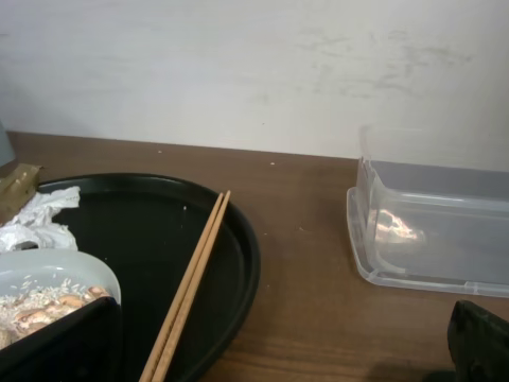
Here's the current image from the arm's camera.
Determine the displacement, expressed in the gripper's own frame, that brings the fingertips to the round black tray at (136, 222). 0.180 meters to the left, 0.137 meters down, 0.289 meters forward
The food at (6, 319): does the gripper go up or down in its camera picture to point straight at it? down
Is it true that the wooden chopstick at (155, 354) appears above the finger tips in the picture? no
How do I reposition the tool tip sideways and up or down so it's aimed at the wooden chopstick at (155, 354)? 0.096 meters to the left, 0.147 meters down
